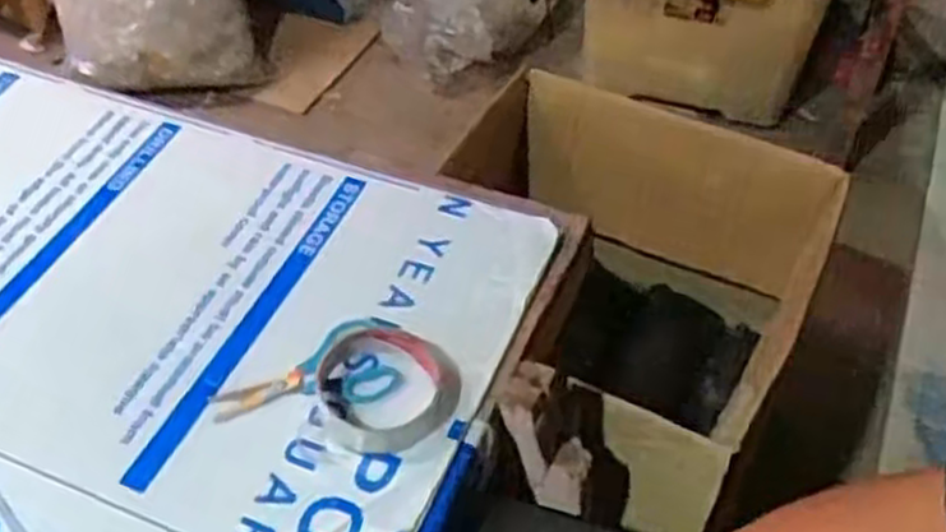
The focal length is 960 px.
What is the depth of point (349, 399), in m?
0.630
